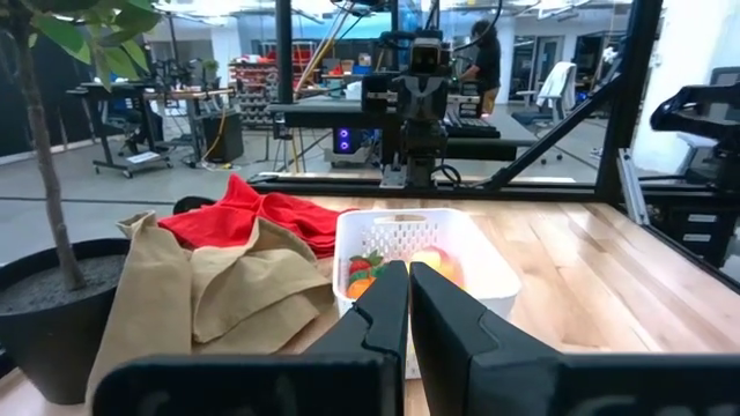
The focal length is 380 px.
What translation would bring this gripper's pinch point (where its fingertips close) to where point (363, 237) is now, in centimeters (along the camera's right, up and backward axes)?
(-2.2, -1.3, -35.7)

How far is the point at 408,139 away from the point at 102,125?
13.032 ft

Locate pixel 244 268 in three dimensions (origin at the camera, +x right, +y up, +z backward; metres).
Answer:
(-0.125, -0.056, -0.364)

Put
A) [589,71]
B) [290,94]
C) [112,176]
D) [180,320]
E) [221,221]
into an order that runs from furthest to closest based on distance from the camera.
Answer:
[589,71] > [112,176] > [290,94] > [221,221] > [180,320]

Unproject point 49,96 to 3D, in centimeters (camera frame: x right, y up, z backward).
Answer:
(-304.5, 108.1, -347.8)

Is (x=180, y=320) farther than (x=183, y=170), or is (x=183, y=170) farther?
(x=183, y=170)

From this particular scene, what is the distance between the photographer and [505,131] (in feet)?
3.55

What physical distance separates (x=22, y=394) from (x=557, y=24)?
487.4 cm

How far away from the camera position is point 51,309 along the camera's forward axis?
0.833 feet

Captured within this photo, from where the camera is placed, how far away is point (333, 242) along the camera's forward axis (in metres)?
0.53

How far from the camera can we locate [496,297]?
272 millimetres

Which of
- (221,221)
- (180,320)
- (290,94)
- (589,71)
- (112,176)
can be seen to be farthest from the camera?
(589,71)

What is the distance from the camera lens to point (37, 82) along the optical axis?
25.3 centimetres

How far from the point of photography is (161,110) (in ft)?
12.04

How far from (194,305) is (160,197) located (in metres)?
2.90

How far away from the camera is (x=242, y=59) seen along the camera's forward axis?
4.28m

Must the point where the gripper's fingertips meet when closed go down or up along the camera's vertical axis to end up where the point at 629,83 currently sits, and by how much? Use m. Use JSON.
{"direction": "up", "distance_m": 0.233}

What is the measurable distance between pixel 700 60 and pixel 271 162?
3.48 m

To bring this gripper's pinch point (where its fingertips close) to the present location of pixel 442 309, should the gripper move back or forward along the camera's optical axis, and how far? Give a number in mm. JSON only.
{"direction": "back", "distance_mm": 35}

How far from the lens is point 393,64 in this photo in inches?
22.72

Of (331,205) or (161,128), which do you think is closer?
(331,205)

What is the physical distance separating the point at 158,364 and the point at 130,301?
0.28 m

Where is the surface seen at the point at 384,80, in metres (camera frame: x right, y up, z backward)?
(0.017, 0.202, -0.576)

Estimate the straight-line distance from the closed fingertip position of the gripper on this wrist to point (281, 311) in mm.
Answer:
272

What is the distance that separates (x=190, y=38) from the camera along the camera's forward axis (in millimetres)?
4108

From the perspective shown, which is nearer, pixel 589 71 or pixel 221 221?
pixel 221 221

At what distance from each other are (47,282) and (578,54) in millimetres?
4883
